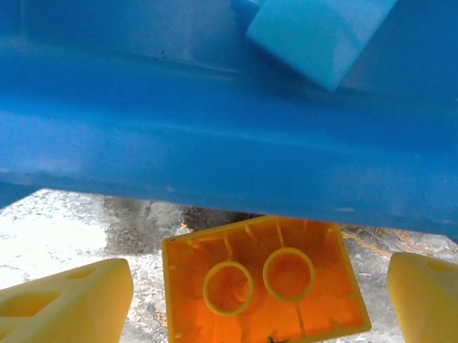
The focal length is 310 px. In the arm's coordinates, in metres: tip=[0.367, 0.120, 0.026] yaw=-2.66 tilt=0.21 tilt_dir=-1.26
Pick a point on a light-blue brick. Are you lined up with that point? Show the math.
Light-blue brick: at (326, 16)
Going straight down, the gripper lands at: (259, 270)
Error right in the picture ≈ 0.012 m
Error up in the picture ≈ 0.066 m
Picture right, in the arm's axes = (cos(yaw), sin(yaw)) = (cos(-2.66), sin(-2.66)) = (-0.886, -0.463)
Picture up, in the arm's axes = (-sin(yaw), cos(yaw)) = (0.463, -0.886)
Move = error right * picture right + error up * picture up = 0.012 * (-0.886, -0.463) + 0.066 * (0.463, -0.886) = (0.020, -0.064) m
Target = tip + move = (0.367, 0.120) + (0.020, -0.064) = (0.387, 0.056) m
Length of the move = sqrt(0.020^2 + (-0.064)^2) = 0.067 m
Lined up (within 0.02 m)? 0.067 >= 0.02, so no
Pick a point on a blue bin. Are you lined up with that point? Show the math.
Blue bin: at (239, 144)
Going straight down, the gripper lands at: (259, 270)
Error right in the picture ≈ -0.004 m
Error up in the picture ≈ 0.047 m
Picture right, in the arm's axes = (cos(yaw), sin(yaw)) = (cos(-2.66), sin(-2.66)) = (-0.886, -0.463)
Picture up, in the arm's axes = (-sin(yaw), cos(yaw)) = (0.463, -0.886)
Move = error right * picture right + error up * picture up = -0.004 * (-0.886, -0.463) + 0.047 * (0.463, -0.886) = (0.025, -0.040) m
Target = tip + move = (0.367, 0.120) + (0.025, -0.040) = (0.392, 0.080) m
Length of the move = sqrt(0.025^2 + (-0.040)^2) = 0.047 m
Lined up (within 0.02 m)? 0.047 >= 0.02, so no
